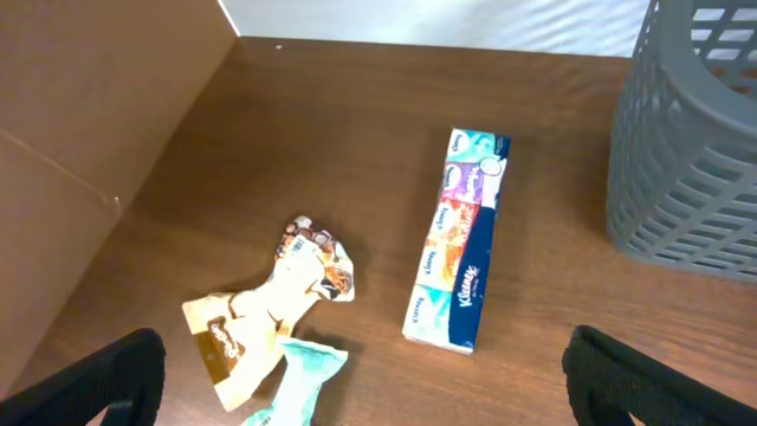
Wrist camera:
**Question:** If the long tissue pack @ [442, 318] is dragged toward the teal packet @ [316, 360], which side of the long tissue pack trails, left or right? Format: JSON
**Answer:** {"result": "right"}

**Question:** Suppose the long tissue pack leans over sideways onto the teal packet @ [316, 360]. Which side of the long tissue pack should be propped, left or right, camera's view? Format: JSON
**Answer:** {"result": "left"}

